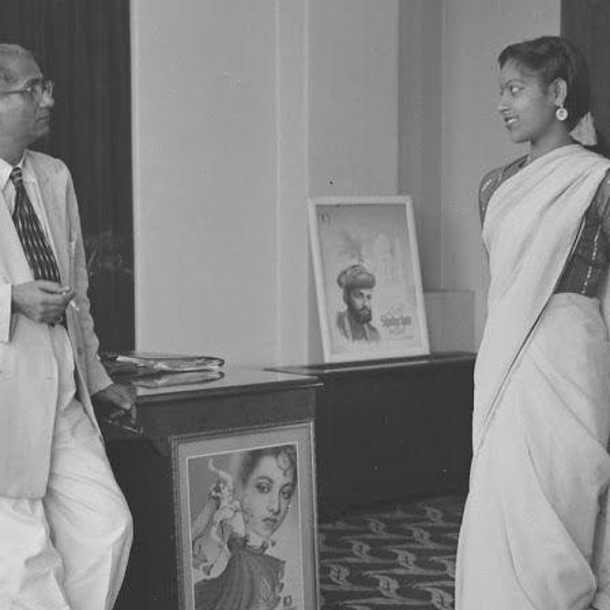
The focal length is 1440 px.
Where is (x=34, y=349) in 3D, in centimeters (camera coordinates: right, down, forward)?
(-64, 10, 340)

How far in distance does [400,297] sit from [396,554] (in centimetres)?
147

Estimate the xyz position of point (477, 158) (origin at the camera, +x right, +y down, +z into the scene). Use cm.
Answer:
(81, -69, 691)

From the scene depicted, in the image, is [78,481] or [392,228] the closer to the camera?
[78,481]

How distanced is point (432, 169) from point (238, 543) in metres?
3.29

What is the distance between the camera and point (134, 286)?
19.4 feet

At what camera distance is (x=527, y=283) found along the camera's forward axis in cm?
315

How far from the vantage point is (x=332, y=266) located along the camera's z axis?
639 centimetres

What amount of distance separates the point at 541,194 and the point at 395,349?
3.36m

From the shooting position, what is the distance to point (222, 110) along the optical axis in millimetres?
6166

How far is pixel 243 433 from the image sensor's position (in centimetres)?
416

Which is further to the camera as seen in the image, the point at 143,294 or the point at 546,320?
the point at 143,294

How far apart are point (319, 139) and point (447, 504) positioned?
171 centimetres

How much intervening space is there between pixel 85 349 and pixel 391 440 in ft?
8.88

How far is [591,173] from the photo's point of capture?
3.15 metres

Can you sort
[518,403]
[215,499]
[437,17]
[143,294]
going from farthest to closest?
[437,17] > [143,294] > [215,499] > [518,403]

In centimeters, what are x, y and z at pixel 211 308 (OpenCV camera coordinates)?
(-40, 1, 619)

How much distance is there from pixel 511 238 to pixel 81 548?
128cm

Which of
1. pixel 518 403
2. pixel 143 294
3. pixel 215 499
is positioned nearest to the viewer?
pixel 518 403

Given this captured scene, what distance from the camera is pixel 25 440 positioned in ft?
11.1

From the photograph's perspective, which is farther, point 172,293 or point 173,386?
point 172,293

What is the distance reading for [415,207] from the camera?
6978 mm

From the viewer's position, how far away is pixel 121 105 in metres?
5.84
